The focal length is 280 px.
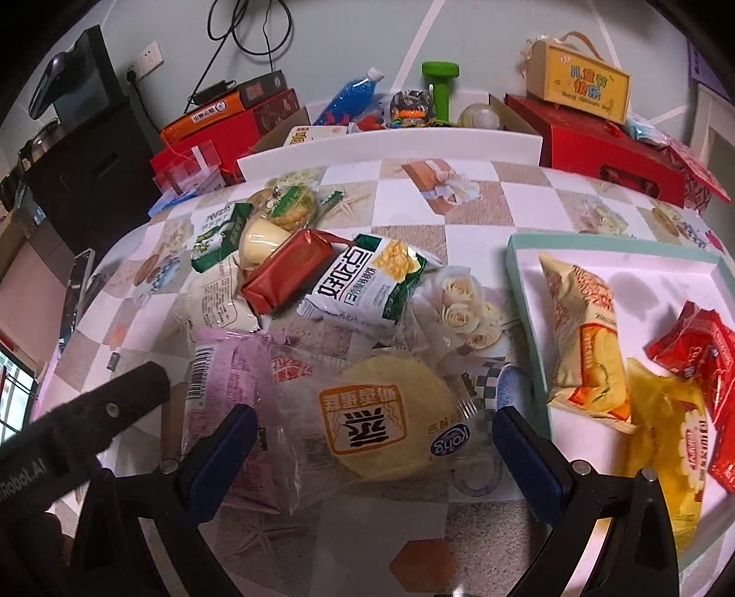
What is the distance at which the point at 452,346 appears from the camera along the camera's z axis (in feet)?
0.511

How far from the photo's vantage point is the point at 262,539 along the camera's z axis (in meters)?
0.107

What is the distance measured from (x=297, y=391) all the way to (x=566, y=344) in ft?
0.397

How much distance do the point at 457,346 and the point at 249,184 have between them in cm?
30.4

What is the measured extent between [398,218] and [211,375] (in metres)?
0.184

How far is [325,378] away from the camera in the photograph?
10.1cm

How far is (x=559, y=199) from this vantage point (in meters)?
0.212

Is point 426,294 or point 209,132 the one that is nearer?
point 426,294

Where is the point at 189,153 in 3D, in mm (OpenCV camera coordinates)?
(-356, -333, 392)

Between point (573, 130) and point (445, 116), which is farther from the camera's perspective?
point (445, 116)

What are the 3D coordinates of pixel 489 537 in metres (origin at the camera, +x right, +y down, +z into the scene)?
(0.054, 0.100, 0.095)

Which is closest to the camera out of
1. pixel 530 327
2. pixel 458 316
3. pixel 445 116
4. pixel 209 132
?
pixel 530 327

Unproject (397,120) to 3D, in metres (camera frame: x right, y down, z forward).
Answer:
(0.045, -0.369, 0.414)

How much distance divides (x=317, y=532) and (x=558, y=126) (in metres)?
0.491

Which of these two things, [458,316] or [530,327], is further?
[458,316]

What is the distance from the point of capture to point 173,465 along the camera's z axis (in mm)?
60

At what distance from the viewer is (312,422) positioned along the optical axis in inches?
3.88

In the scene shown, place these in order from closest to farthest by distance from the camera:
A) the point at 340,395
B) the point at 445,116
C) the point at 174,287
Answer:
the point at 340,395, the point at 174,287, the point at 445,116

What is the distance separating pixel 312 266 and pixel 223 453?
12.5cm

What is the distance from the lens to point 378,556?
99mm

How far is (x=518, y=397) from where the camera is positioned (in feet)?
0.436

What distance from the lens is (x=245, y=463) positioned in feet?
0.349

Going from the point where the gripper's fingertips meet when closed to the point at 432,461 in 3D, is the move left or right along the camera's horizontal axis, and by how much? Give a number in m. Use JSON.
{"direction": "right", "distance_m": 0.023}

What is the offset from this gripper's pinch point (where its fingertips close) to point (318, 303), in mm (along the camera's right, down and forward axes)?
(-32, -48, 32)

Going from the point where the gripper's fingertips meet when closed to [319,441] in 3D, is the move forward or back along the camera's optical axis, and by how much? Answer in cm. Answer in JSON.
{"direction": "back", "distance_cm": 2.8}

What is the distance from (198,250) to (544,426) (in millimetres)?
287

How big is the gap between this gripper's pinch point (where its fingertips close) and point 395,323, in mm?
44
